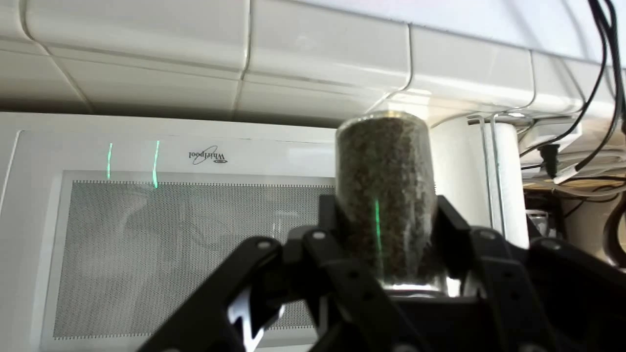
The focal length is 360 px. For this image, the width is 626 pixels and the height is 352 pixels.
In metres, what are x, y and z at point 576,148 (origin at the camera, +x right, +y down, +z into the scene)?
(0.367, -0.040, 0.504)

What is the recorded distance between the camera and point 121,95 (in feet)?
1.190

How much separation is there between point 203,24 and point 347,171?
211 millimetres

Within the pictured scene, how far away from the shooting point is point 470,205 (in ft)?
1.419

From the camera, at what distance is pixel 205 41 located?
0.287 metres

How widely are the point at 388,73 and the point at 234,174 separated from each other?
190 mm

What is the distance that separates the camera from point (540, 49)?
401mm

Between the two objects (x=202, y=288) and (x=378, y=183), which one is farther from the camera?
(x=378, y=183)

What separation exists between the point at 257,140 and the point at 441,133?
237 millimetres

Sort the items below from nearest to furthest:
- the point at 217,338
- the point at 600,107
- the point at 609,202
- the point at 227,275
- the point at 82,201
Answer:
the point at 217,338 < the point at 227,275 < the point at 82,201 < the point at 600,107 < the point at 609,202

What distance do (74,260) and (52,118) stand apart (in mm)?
144

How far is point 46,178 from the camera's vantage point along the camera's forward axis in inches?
13.71

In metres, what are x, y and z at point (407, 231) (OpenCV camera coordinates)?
(0.034, 0.020, 0.134)

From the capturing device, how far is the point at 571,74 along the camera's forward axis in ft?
1.346

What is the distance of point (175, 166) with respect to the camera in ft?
1.240

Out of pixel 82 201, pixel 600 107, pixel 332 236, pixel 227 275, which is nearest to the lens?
pixel 227 275

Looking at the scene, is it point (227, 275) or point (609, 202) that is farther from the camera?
point (609, 202)

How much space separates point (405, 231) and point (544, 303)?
0.158 feet

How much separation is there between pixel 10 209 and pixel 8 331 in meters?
0.108

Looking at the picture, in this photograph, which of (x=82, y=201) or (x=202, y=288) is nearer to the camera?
(x=202, y=288)

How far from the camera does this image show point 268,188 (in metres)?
0.397

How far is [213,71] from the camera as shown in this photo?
31.7 cm

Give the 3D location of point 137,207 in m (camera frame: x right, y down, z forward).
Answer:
(-0.180, 0.030, 0.364)
